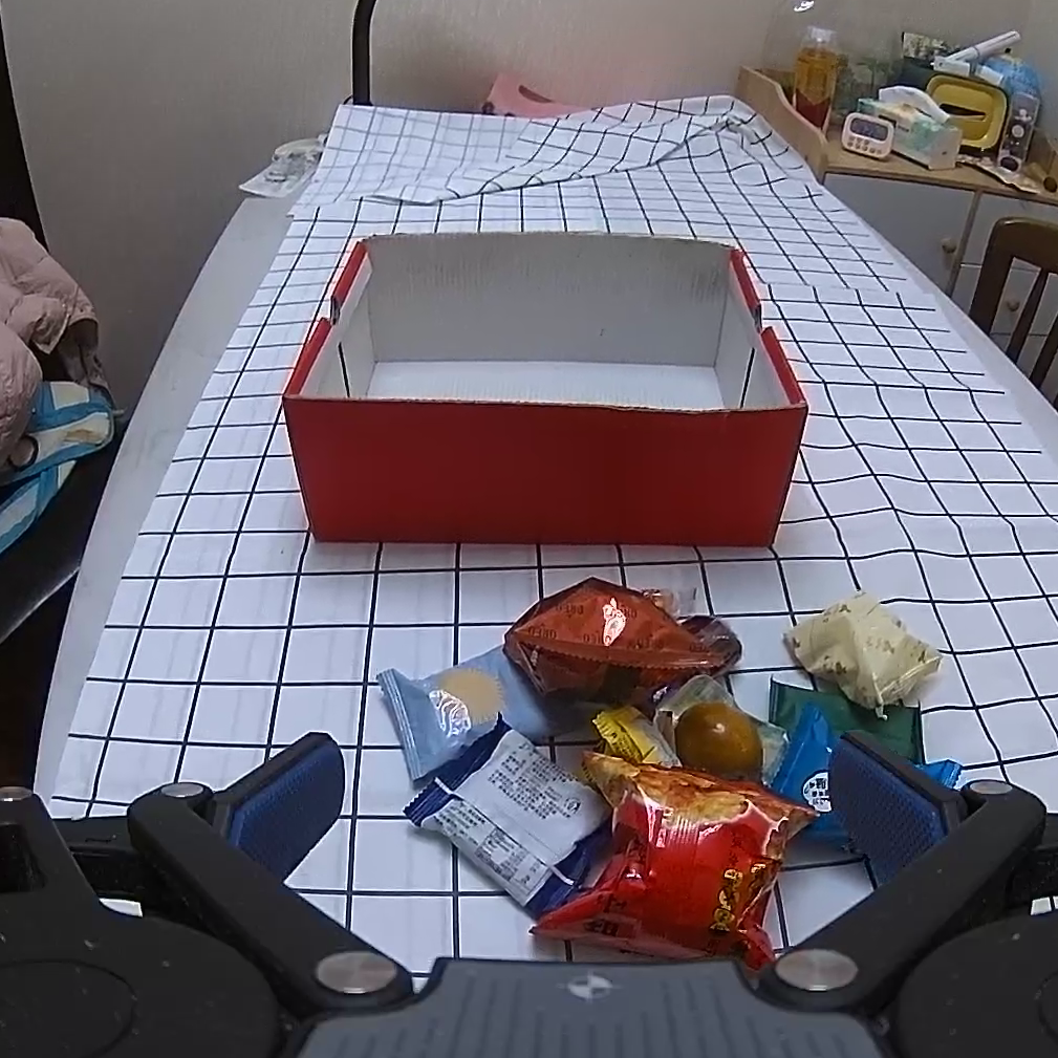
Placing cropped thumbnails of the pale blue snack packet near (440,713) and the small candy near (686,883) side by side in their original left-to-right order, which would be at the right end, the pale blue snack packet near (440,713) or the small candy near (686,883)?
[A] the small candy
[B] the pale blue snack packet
[A]
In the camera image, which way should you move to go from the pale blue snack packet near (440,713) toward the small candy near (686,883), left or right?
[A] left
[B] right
[B]
